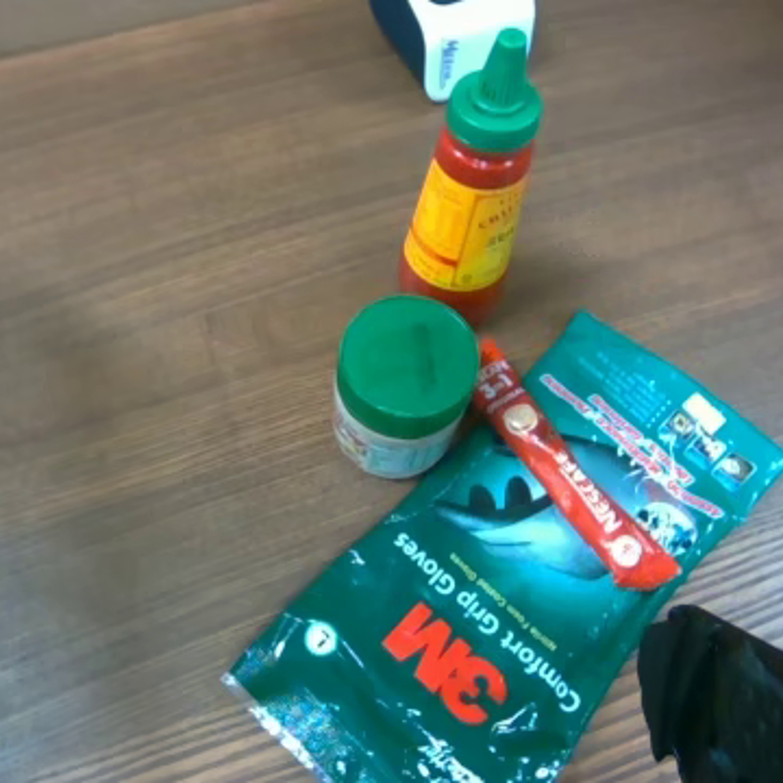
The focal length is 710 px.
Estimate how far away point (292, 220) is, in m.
0.470
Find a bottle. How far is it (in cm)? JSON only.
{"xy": [455, 262], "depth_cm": 36.8}
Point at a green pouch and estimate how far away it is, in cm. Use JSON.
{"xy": [431, 670], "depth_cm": 32.6}
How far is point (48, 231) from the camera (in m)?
0.466
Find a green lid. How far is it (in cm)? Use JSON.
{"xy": [405, 366], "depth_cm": 32.5}
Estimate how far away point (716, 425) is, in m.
0.387
